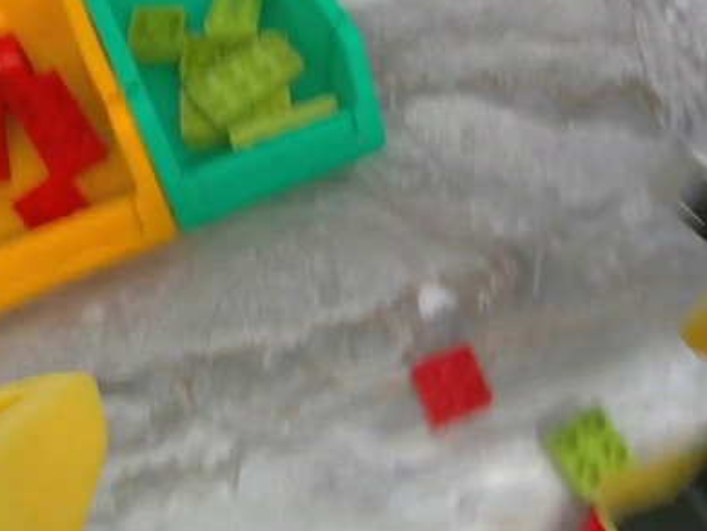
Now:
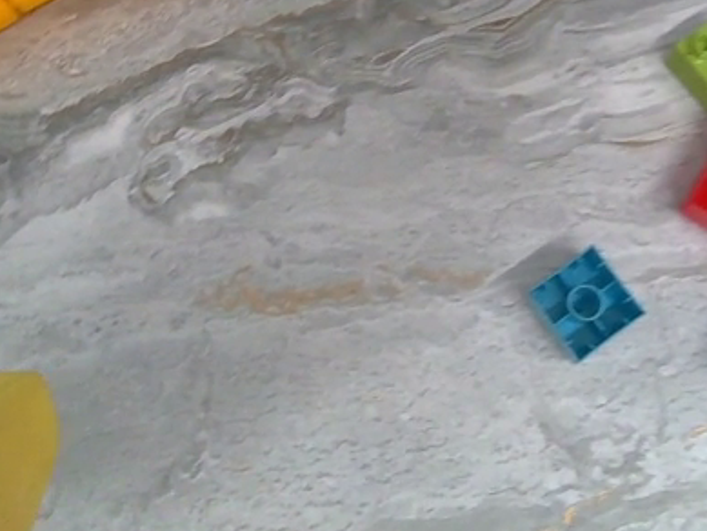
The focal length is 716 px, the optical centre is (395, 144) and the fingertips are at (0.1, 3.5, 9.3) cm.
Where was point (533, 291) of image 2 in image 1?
out of view
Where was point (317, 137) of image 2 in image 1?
[211, 489]
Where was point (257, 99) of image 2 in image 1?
[158, 440]
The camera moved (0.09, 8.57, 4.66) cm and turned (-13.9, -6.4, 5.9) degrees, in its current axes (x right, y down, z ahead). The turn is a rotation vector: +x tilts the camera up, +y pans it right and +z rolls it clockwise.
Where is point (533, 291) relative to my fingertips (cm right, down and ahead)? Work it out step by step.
Same point in image 1: out of view, so can't triangulate
Depth by eye ≈ 27.1 cm
Right of the camera = (x − centre x) × depth ÷ focal length = (533 − 395) × 27.1 ÷ 716 = 5.2 cm
Down from the camera = (y − centre y) × depth ÷ focal length = (291 − 144) × 27.1 ÷ 716 = 5.6 cm
Offset = (right, down, depth) − fingertips = (5.2, 5.6, 27.1) − (0.1, 3.5, 9.3) = (5.1, 2.1, 17.8) cm
Would the fingertips close on that exact spot? no
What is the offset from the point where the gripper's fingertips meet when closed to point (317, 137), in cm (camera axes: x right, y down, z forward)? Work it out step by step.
Same point in image 1: (211, 489)
Lens distortion: small
With the camera's turn undone = (211, 489) rotated by (13.9, 6.4, -5.9) degrees = (330, 301)
Shift in y = 301 − 137 = 164 px
Pixels from centre = 301 − 144 = 157 px
Depth = (focal length × move down − pixels from centre × move ahead) ÷ shift = (716 × 8.57 − 157 × 4.66) ÷ 164 = (6136.12 − 731.62) ÷ 164 = 5404.5 ÷ 164 = 33.0 cm
Right of the camera = (x − centre x) × depth ÷ focal length = (317 − 395) × 33.0 ÷ 716 = -3.6 cm
Down from the camera = (y − centre y) × depth ÷ focal length = (137 − 144) × 33.0 ÷ 716 = -0.3 cm
Offset = (right, down, depth) − fingertips = (-3.6, -0.3, 33.0) − (0.1, 3.5, 9.3) = (-3.7, -3.8, 23.7) cm
Would the fingertips close on that exact spot? no
